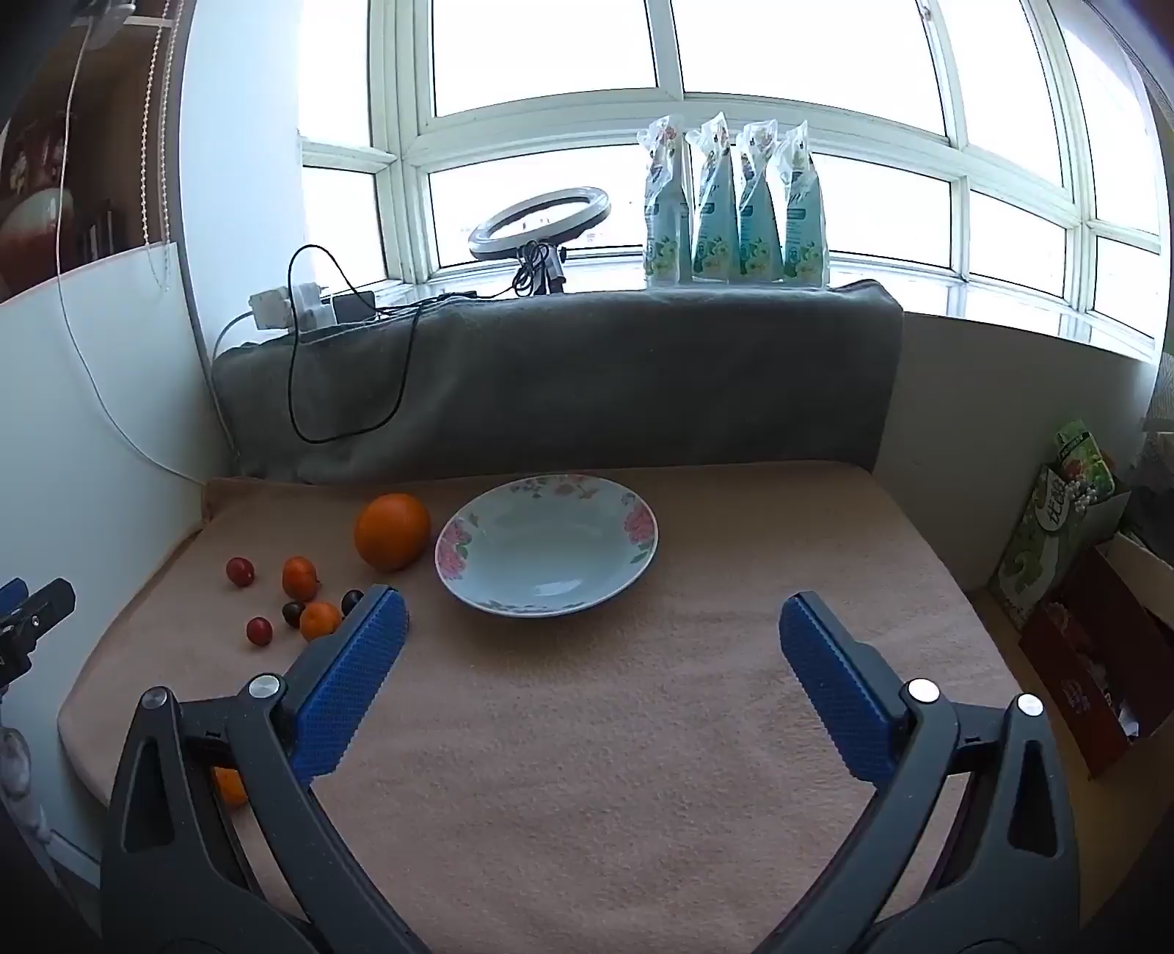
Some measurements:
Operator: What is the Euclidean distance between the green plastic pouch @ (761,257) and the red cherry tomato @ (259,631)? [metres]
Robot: 0.683 meters
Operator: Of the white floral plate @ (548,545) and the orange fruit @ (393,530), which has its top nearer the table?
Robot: the white floral plate
